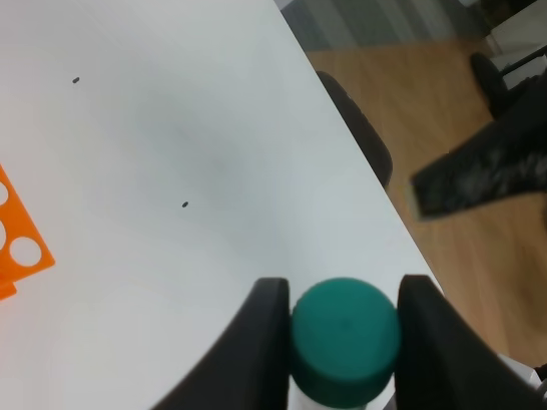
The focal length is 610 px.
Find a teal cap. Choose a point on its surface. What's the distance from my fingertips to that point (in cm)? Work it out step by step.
Where the fingertips would meet: pixel (342, 321), depth ≈ 12.4 cm
Teal cap: pixel (346, 334), depth ≈ 10.7 cm
Forward = object depth − fingertip depth = 10.7 − 12.4 = -1.7 cm
Right of the fingertips ≈ 0.0 cm
Down from the fingertips ≈ -0.2 cm
Straight-line distance = √(forward² + right² + down²) = √((-1.7)² + 0.0² + (-0.2)²) = 1.7 cm
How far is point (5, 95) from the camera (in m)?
0.42
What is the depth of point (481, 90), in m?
4.10
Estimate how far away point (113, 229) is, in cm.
43.2
